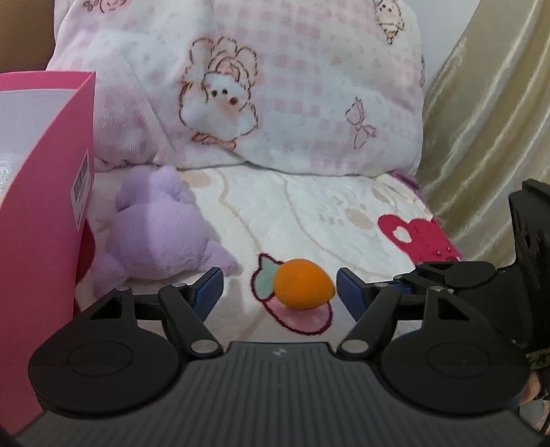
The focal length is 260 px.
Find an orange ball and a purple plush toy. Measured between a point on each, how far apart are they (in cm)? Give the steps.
Orange ball: at (302, 286), depth: about 18.1 cm
Purple plush toy: at (159, 238), depth: about 15.2 cm
Difference across the image: about 10.0 cm
Depth difference = 18.1 - 15.2 = 2.9 cm
Total distance = sqrt(difference across the image^2 + depth difference^2) = sqrt(10.0^2 + 2.9^2) = 10.4 cm
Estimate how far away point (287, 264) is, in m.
0.194
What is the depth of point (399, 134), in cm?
39.2
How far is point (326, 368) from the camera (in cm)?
5.0
